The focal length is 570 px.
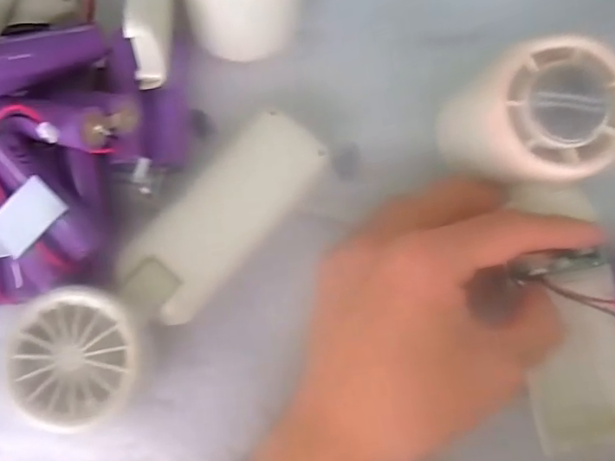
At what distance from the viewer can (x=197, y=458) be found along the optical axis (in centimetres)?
25.1

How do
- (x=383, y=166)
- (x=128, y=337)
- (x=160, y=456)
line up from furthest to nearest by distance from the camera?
(x=383, y=166) > (x=160, y=456) > (x=128, y=337)

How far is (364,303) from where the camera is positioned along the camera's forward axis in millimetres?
217

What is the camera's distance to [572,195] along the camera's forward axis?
257 mm

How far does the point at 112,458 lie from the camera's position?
0.25 m

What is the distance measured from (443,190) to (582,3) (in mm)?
130

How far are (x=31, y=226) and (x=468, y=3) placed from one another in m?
0.24

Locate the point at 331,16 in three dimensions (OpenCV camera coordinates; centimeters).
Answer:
(1.0, -10.6, 28.7)

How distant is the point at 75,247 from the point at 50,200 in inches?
0.88

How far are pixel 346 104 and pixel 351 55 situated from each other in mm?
25

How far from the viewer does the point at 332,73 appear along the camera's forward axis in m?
0.29

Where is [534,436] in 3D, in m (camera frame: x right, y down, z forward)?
(0.091, 0.085, 0.253)

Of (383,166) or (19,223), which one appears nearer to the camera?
(19,223)

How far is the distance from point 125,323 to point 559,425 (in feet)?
0.60

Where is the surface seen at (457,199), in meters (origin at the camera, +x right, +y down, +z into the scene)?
(0.062, -0.013, 0.256)

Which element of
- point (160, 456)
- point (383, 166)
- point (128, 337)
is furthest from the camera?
point (383, 166)

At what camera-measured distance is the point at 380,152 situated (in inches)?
11.06

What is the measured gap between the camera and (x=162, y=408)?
0.25 m

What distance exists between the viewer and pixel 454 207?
10.00 inches

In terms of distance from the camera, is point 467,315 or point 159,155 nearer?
point 467,315

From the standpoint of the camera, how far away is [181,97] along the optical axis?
264 millimetres
